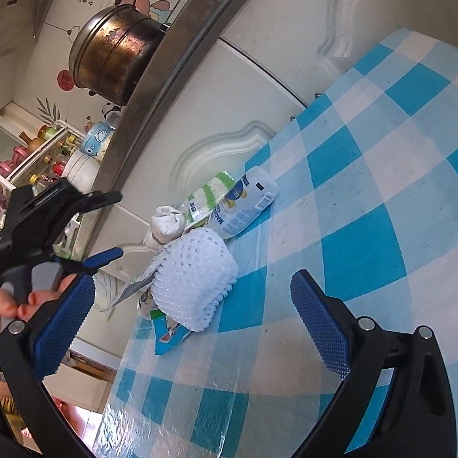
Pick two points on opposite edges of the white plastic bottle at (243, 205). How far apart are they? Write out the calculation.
True size ≈ 4.0 cm
Opposite edges: (228, 190), (255, 218)
Size in pixels = √((255 - 228)² + (218 - 190)²) = 39 px
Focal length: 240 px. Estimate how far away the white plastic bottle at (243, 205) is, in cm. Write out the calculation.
Depth = focal length · true size / size in pixels = 240 · 4.0 / 39 = 24.6 cm
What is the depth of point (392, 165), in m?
0.129
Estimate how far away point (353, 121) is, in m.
0.190
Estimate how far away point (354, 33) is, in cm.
20.5
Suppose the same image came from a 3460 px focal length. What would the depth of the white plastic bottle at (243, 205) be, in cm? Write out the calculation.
Depth = focal length · true size / size in pixels = 3460 · 4.0 / 39 = 354.9 cm
